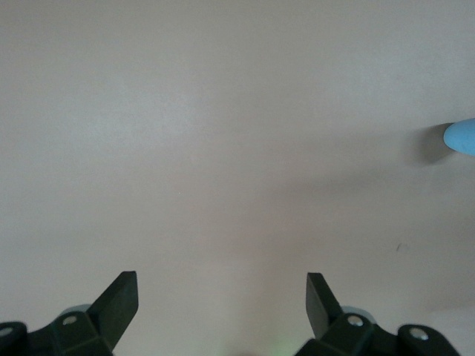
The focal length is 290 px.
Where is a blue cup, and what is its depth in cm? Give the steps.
Position in the image: (463, 139)
Endpoints: (459, 122), (459, 152)
Size in pixels = 152 - 122 = 30 px
True size: about 5.9 cm
Distance from the camera = focal length * true size / size in pixels = 290 * 5.9 / 30 = 57.0 cm
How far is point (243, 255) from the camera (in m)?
0.640
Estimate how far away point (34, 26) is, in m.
0.554
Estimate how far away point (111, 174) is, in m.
0.607
